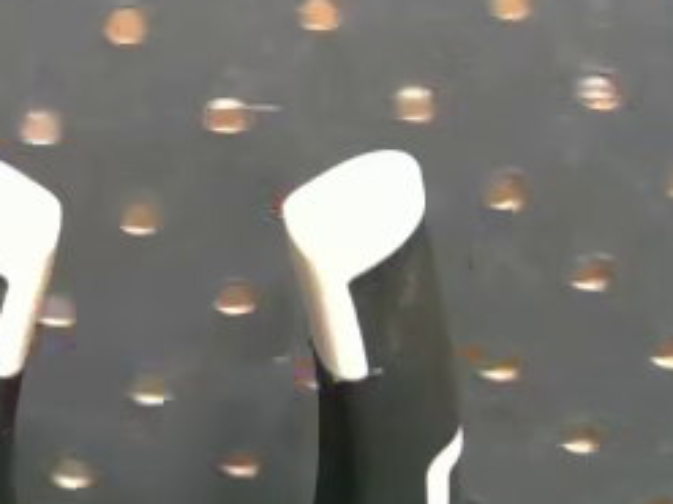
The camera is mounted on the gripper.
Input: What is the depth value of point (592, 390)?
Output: About 14.2 centimeters
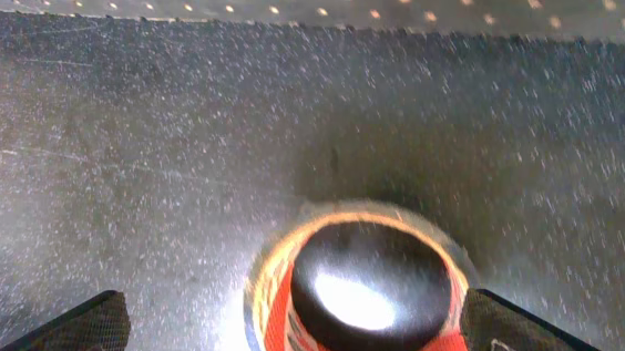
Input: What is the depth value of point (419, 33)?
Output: About 18.8 centimeters
